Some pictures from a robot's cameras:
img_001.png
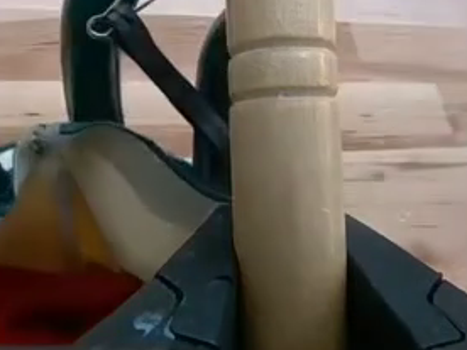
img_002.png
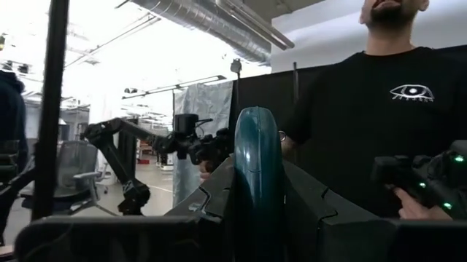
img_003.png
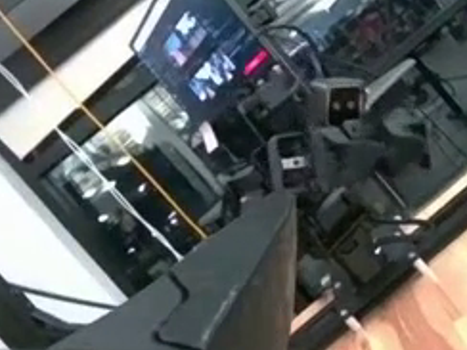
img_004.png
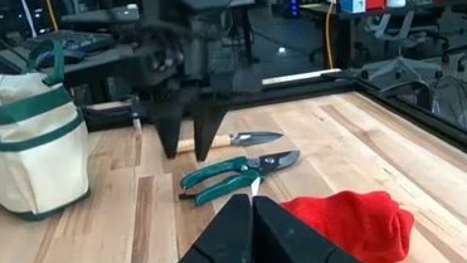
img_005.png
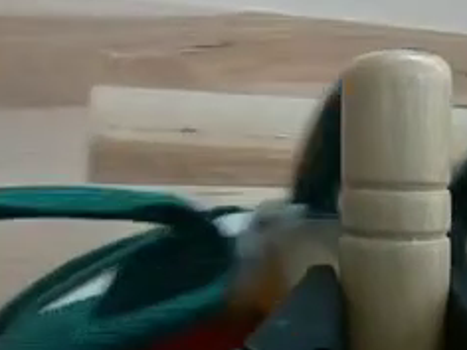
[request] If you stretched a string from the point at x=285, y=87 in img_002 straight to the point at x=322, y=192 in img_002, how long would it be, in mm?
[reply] My estimate is 1759 millimeters.
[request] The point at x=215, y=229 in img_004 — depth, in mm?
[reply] 82 millimeters from the camera.
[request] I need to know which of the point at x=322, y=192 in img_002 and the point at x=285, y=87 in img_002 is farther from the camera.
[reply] It would be the point at x=285, y=87 in img_002.
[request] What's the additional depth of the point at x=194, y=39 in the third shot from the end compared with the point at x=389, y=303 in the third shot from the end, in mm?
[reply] Just about 844 millimeters.
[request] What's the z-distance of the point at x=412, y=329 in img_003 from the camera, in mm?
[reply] It's about 640 millimeters away.
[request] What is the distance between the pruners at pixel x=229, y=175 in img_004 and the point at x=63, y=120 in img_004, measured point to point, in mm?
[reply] Just about 213 millimeters.
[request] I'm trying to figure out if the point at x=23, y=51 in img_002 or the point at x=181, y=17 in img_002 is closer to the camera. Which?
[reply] The point at x=181, y=17 in img_002 is closest.
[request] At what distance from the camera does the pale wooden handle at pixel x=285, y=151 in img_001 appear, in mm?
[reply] Estimated at 81 millimeters.
